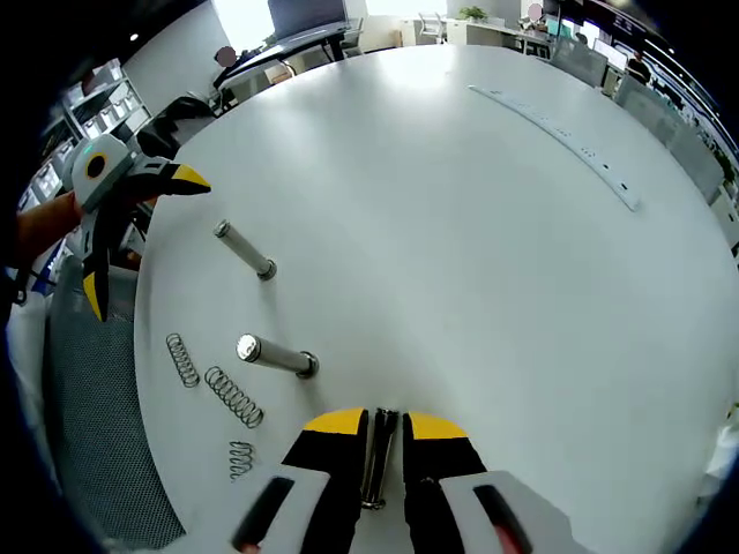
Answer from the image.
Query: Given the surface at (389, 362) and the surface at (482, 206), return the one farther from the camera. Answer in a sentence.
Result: The more distant is the surface at (482, 206).
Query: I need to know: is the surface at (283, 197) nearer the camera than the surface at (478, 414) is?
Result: no
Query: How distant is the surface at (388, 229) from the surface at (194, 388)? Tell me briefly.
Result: Straight line: 199 millimeters.
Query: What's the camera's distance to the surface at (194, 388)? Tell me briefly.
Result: 144 millimeters.
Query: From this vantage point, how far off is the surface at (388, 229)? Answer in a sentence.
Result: That's 170 millimeters.
